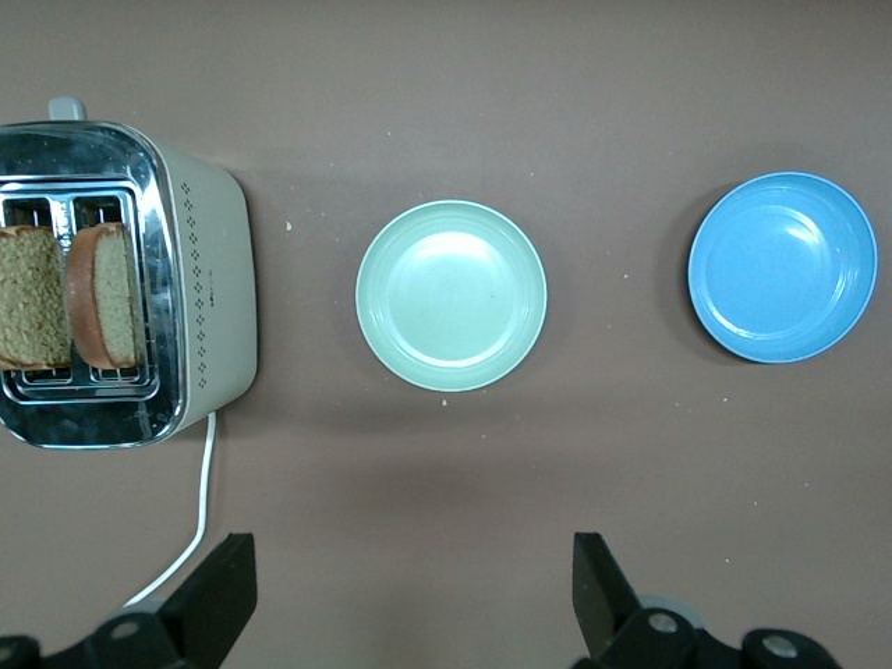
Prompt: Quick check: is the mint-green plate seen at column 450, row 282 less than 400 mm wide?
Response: yes

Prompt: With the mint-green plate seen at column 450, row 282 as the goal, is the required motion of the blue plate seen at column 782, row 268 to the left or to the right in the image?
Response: left

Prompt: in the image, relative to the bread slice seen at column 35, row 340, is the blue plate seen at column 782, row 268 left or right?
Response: right

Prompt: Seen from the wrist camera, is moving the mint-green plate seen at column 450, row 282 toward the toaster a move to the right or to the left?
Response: left

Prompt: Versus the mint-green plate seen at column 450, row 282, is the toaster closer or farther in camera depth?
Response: closer

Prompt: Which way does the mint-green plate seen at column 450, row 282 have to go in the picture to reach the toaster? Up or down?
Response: up

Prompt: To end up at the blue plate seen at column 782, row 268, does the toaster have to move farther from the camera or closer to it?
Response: farther

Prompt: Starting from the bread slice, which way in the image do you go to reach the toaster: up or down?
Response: up

